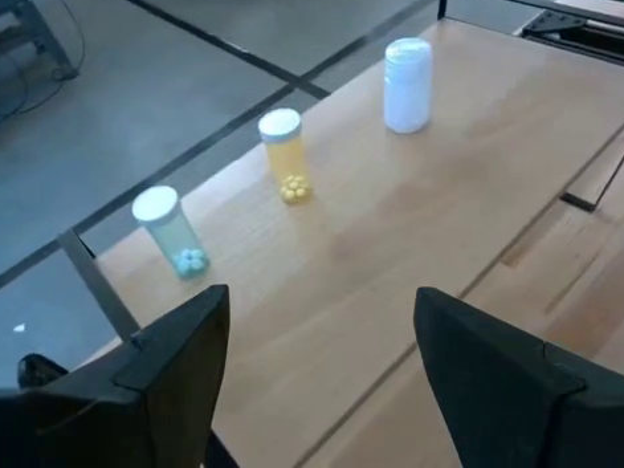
Planning a pinch grasp: is the cap @ [281, 121] narrower than the 0.01 m finger gap? No.
Find the distance between the white bottle @ [408, 74] and the camera. Report lengths in metres. 0.295 m.
need width of the white bottle @ [408, 74]
Report lengths in metres. 0.032 m.
The white bottle @ [408, 74], length end to end? Report lengths in metres. 0.066 m.
Distance of the cap @ [281, 121] from the lens? Report lengths in metres. 0.262 m.
